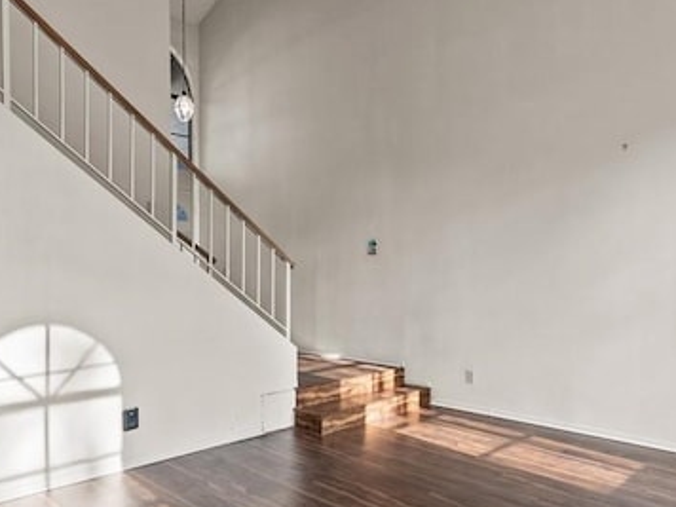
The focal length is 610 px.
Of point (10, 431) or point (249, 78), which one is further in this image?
point (249, 78)

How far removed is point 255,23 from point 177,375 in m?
5.22

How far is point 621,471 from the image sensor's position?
3.93 meters

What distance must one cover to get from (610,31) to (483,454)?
3312 millimetres

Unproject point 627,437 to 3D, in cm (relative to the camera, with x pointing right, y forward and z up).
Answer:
(219, 454, -139)

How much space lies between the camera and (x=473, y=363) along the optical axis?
5475 millimetres

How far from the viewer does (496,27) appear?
5360 mm

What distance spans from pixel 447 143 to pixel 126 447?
12.3 feet

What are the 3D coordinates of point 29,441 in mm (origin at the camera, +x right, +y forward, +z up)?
(-1806, 3603, -1104)

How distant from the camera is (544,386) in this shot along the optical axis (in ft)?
16.4

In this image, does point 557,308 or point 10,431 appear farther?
point 557,308

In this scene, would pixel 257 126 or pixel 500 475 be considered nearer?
pixel 500 475

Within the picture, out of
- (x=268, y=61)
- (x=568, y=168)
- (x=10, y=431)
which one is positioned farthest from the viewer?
(x=268, y=61)

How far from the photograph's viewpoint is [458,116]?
564 centimetres

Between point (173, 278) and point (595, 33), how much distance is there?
12.1ft

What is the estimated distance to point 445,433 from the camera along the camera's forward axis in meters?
4.83

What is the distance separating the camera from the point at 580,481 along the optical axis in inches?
149

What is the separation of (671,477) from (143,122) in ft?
13.6

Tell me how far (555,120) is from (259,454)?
11.5ft

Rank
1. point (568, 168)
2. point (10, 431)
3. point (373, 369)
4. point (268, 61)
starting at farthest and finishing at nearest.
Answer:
point (268, 61), point (373, 369), point (568, 168), point (10, 431)

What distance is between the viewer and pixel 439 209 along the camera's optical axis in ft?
18.9

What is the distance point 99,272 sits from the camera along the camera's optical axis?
12.8 feet

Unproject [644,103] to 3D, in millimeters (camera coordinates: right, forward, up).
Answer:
(2260, 4468, 1102)
